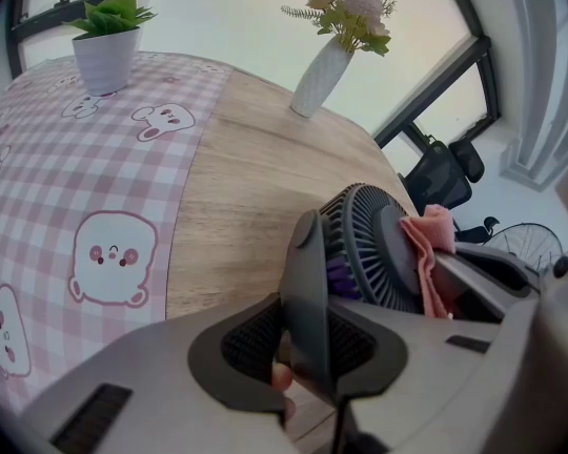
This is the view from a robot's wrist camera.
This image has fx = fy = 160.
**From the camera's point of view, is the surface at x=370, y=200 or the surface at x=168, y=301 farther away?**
the surface at x=370, y=200

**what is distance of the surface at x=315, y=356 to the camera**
8.1 centimeters

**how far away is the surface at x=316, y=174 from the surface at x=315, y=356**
23.1 centimeters

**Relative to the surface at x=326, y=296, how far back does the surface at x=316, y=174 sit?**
14.9 centimeters

